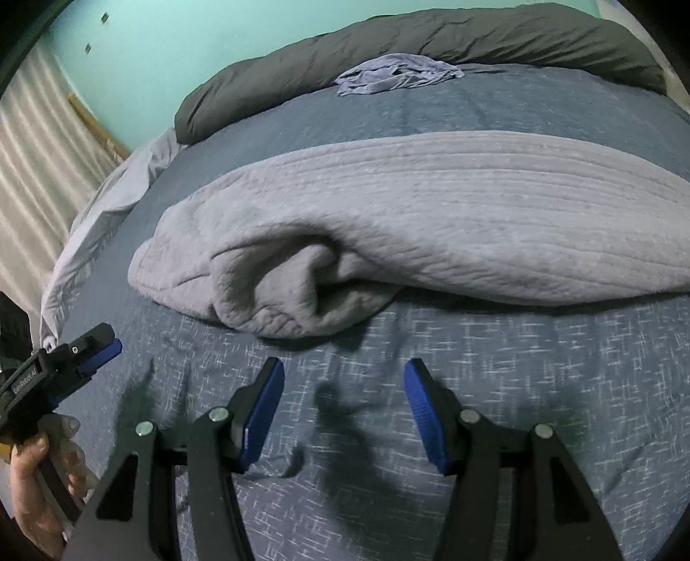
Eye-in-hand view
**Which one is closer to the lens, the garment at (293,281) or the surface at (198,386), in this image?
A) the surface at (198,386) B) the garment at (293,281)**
B

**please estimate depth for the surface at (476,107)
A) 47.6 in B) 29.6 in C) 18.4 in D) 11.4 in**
D

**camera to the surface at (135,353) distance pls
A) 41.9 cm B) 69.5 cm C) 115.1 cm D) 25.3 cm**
D

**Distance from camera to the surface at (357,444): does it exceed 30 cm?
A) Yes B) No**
B

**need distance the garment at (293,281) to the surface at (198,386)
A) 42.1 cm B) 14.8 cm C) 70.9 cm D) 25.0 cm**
B

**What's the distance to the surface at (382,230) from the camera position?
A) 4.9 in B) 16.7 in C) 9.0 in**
A

